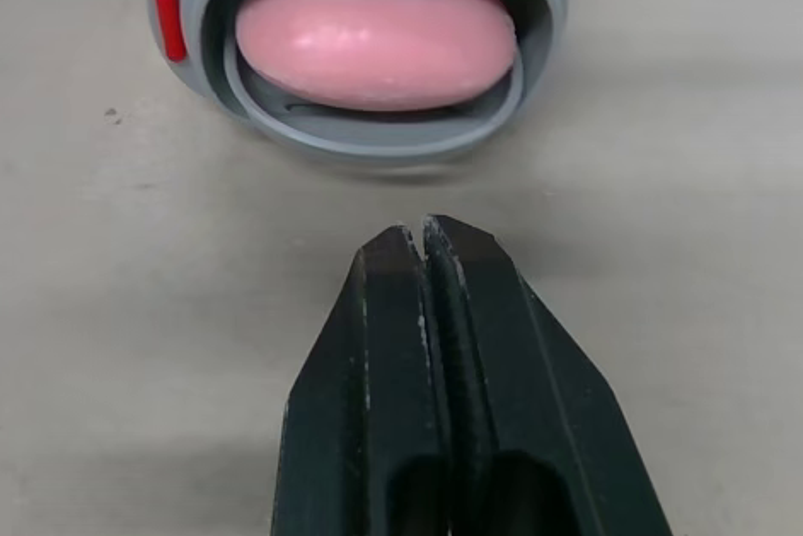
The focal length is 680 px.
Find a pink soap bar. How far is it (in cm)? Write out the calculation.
Location: (346, 41)
Endpoints: (237, 39), (515, 48)
Size in pixels = sqrt((515 - 237)**2 + (48 - 39)**2) = 278 px
Physical size ~ 4.9 cm
Distance from the camera = focal length * physical size / size in pixels = 680 * 4.9 / 278 = 12.0 cm
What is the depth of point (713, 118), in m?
0.152
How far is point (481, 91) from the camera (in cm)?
11.9
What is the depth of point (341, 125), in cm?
12.3
